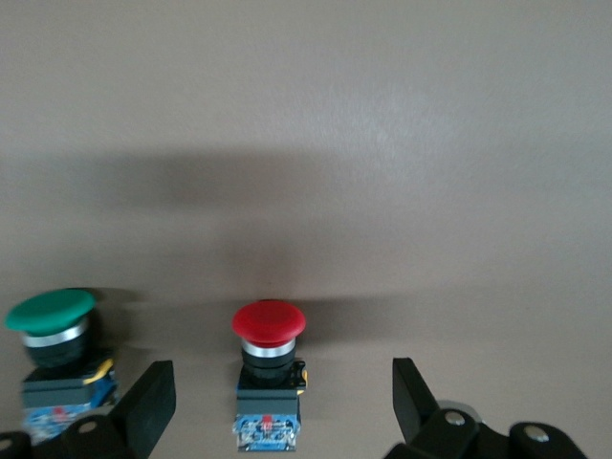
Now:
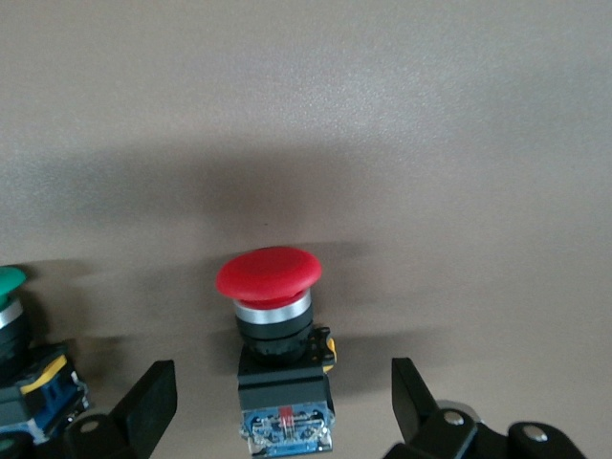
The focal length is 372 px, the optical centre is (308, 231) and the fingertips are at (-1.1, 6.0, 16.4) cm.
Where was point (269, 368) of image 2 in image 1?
[260, 387]
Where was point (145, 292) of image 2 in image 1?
[176, 319]
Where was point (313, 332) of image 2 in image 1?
[293, 364]
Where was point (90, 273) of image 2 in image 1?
[137, 300]
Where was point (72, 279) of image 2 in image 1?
[123, 303]
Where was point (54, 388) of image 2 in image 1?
[101, 382]
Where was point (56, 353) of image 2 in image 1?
[106, 356]
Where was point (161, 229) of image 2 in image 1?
[194, 277]
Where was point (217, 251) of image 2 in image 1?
[232, 298]
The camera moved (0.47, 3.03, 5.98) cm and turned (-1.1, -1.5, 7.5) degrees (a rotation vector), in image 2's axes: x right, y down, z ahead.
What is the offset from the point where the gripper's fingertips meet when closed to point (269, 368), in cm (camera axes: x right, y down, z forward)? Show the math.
Match in image 1: (260, 387)
Lens distortion: small
Without the rotation = (260, 387) rotated by (1.1, 1.5, -7.5) degrees = (290, 383)
Disparity in x = 290 − 269 = 21 px
Pixels from centre = 290 − 308 = -18 px
Depth = (focal length × move right − pixels from centre × move ahead) ÷ disparity = (372 × 0.47 − (-18) × 5.98) ÷ 21 = (174.84 − (-107.64)) ÷ 21 = 282.48 ÷ 21 = 13.5 cm
Right of the camera = (x − centre x) × depth ÷ focal length = (269 − 308) × 13.5 ÷ 372 = -1.4 cm
Down from the camera = (y − centre y) × depth ÷ focal length = (368 − 231) × 13.5 ÷ 372 = 5.0 cm
From the fingertips = (right, down, depth) − fingertips = (-1.4, 5.0, 13.5) − (-1.1, 6.0, 16.4) = (-0.3, -1.0, -2.9) cm
Is that point where the fingertips would close? maybe
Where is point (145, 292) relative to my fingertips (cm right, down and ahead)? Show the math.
Match in image 1: (176, 319)
Lens distortion: small
Without the rotation = (176, 319) rotated by (1.1, 1.5, -7.5) degrees = (199, 326)
Disparity in x = 199 − 145 = 54 px
Pixels from centre = 199 − 308 = -109 px
Depth = (focal length × move right − pixels from centre × move ahead) ÷ disparity = (372 × 0.47 − (-109) × 5.98) ÷ 54 = (174.84 − (-651.82)) ÷ 54 = 826.66 ÷ 54 = 15.3 cm
Right of the camera = (x − centre x) × depth ÷ focal length = (145 − 308) × 15.3 ÷ 372 = -6.7 cm
Down from the camera = (y − centre y) × depth ÷ focal length = (292 − 231) × 15.3 ÷ 372 = 2.5 cm
From the fingertips = (right, down, depth) − fingertips = (-6.7, 2.5, 15.3) − (-1.1, 6.0, 16.4) = (-5.6, -3.5, -1.1) cm
Is that point where the fingertips would close? no
